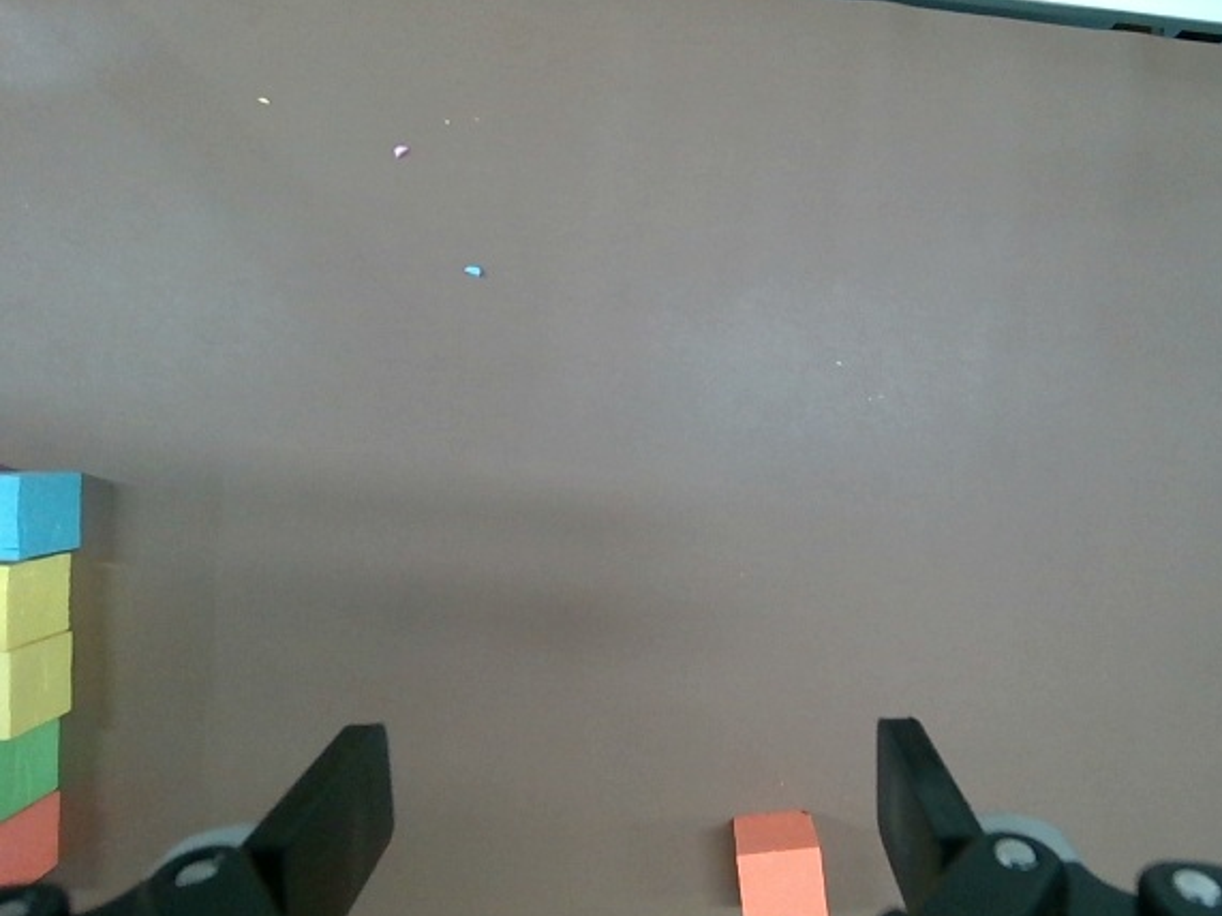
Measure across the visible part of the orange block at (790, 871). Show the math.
Physical size: about 5.9 cm
Endpoints: (738, 877), (821, 869)
Apparent size = sqrt((821 - 738)^2 + (877 - 869)^2) = 83 px
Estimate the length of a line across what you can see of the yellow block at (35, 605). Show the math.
Physical size: about 6.1 cm
Endpoints: (35, 559), (35, 640)
Apparent size = 640 - 559 = 81 px
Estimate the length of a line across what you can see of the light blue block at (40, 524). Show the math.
Physical size: about 5.9 cm
Endpoints: (40, 474), (40, 555)
Apparent size = 555 - 474 = 81 px
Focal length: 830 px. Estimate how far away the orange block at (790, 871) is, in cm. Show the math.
Depth = focal length * physical size / apparent size = 830 * 5.9 / 83 = 59.0 cm
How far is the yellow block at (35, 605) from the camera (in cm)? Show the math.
Depth = focal length * physical size / apparent size = 830 * 6.1 / 81 = 62.5 cm
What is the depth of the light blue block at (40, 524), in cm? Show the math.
Depth = focal length * physical size / apparent size = 830 * 5.9 / 81 = 60.5 cm
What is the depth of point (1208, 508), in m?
0.638
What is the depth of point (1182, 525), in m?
0.638
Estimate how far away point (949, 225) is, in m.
0.634
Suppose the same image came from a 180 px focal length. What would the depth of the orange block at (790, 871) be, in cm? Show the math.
Depth = focal length * physical size / apparent size = 180 * 5.9 / 83 = 12.8 cm
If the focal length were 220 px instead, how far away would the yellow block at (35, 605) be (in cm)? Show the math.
Depth = focal length * physical size / apparent size = 220 * 6.1 / 81 = 16.6 cm
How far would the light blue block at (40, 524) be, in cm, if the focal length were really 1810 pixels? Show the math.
Depth = focal length * physical size / apparent size = 1810 * 5.9 / 81 = 131.8 cm
